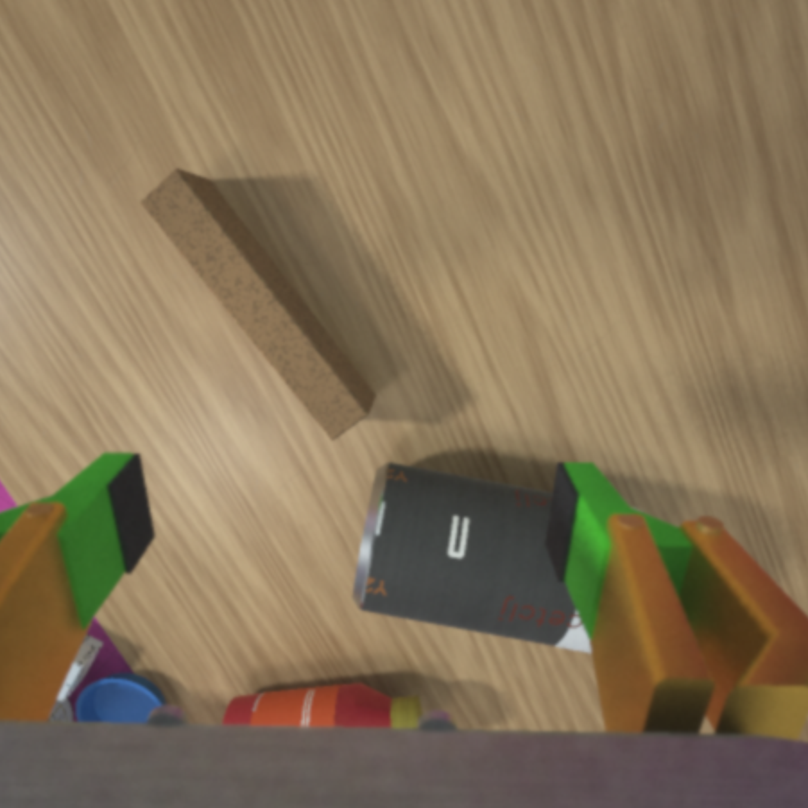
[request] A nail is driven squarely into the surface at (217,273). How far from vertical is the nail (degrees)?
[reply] 0 degrees.
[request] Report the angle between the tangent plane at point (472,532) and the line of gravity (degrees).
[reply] 50 degrees.
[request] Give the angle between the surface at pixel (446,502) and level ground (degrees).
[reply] 60 degrees.
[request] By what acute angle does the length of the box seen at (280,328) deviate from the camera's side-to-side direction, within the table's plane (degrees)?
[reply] 53 degrees.
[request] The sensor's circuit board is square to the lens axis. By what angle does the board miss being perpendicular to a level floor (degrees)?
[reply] 76 degrees.
